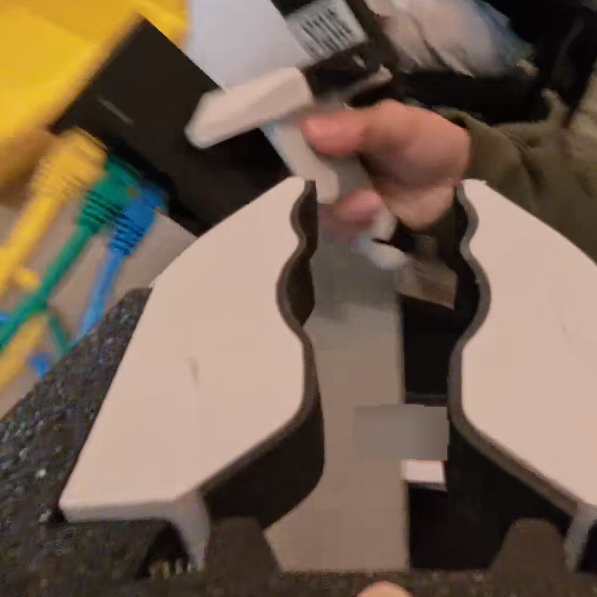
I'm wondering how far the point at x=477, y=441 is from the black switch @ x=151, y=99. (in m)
0.186 meters
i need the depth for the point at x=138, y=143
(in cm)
20.6 centimeters
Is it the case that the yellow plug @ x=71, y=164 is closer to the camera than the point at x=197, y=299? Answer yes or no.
no
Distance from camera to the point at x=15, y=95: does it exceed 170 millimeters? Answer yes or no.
yes
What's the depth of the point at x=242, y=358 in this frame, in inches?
3.3 inches
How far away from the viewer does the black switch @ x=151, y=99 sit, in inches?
8.4 inches
